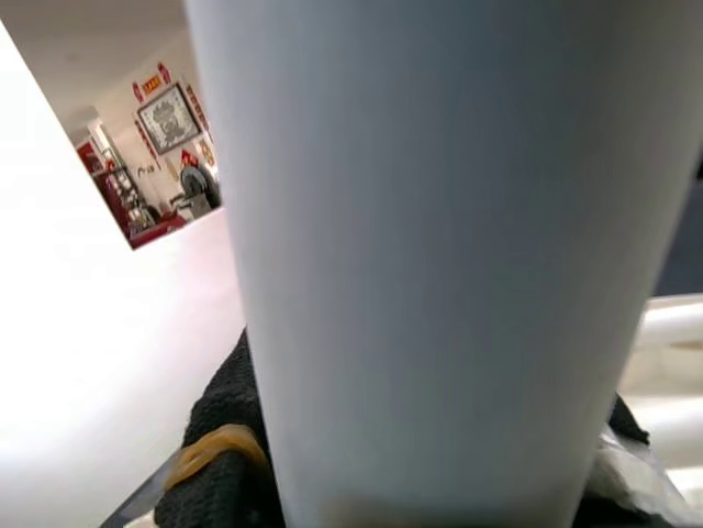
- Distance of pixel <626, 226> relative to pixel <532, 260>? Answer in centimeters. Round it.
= 1
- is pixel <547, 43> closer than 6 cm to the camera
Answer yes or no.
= yes
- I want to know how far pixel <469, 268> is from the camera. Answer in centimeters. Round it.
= 5
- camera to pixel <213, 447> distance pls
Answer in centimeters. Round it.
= 6
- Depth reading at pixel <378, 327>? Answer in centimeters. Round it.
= 5
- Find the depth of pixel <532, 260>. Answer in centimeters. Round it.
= 5
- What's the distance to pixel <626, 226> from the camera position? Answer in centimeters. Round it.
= 5
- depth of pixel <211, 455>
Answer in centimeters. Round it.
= 6
